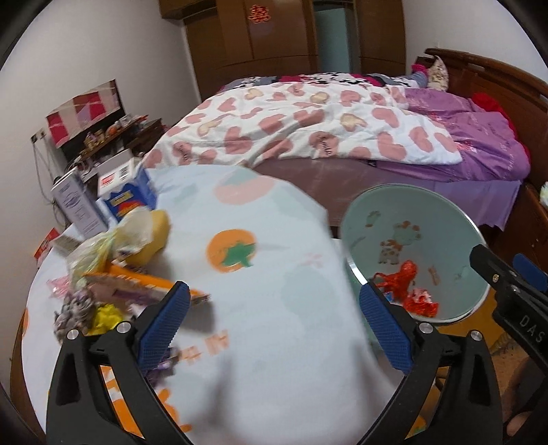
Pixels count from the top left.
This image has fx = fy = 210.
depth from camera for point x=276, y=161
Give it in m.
I'd say 0.70 meters.
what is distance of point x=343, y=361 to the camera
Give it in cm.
Estimated at 13 centimeters.
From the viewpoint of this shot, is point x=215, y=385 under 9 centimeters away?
nope
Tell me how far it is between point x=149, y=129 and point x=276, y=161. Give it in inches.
About 79 inches apart.
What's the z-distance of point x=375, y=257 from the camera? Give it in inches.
It's 15 inches away.
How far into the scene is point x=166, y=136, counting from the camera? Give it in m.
The camera is 0.79 meters from point x=166, y=136.
